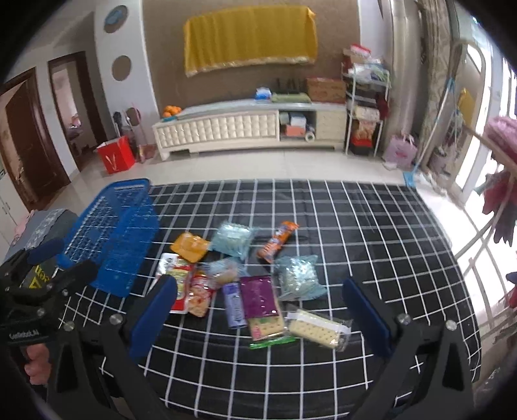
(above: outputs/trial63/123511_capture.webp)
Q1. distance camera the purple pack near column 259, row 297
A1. ~28.7 centimeters

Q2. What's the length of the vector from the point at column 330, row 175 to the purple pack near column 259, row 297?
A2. ~123.5 centimeters

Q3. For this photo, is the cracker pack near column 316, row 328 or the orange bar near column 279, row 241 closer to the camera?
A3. the cracker pack

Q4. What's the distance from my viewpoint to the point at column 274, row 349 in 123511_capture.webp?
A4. ~24.3 centimeters

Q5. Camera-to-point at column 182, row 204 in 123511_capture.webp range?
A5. ~49.7 centimeters

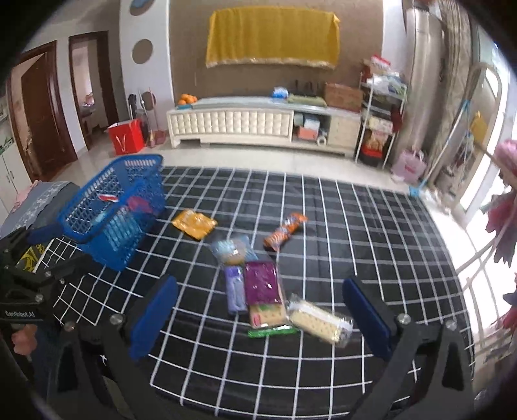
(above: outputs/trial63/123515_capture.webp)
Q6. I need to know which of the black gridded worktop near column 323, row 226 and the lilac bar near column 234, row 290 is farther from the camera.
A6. the black gridded worktop

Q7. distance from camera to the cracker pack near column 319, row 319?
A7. ~25.0 centimeters

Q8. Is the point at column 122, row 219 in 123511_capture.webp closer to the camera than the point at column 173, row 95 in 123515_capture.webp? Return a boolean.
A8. true

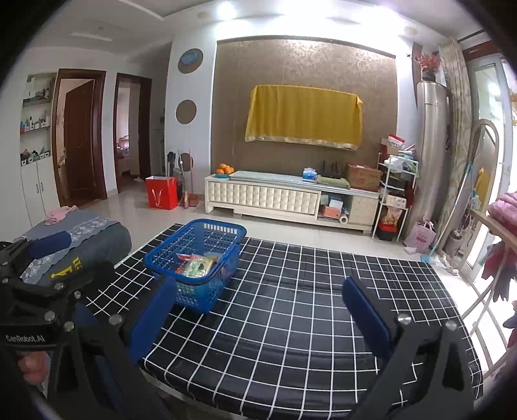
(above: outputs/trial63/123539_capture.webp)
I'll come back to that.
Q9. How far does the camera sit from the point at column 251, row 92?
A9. ~172.2 centimeters

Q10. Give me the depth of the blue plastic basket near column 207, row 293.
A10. ~37.5 centimeters

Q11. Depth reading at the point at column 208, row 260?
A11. ~46.6 centimeters

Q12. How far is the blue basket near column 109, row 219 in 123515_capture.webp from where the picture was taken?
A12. ~24.7 centimeters

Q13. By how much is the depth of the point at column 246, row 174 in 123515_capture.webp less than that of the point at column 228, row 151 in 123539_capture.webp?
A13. 156.9 centimeters

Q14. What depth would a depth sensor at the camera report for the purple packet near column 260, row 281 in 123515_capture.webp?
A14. ~29.5 centimeters

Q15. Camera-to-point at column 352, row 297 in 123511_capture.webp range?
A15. ~9.2 centimeters

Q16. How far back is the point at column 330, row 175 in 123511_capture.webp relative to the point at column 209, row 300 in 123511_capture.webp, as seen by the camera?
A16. ~102.1 centimeters

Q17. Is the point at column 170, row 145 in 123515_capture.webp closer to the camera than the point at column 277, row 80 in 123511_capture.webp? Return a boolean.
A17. false

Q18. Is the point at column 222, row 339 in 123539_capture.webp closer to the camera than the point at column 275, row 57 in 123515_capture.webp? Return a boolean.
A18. true

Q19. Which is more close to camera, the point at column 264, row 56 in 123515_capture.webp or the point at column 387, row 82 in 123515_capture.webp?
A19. the point at column 387, row 82 in 123515_capture.webp

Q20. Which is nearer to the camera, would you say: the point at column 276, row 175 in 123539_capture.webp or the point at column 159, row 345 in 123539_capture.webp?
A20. the point at column 159, row 345 in 123539_capture.webp

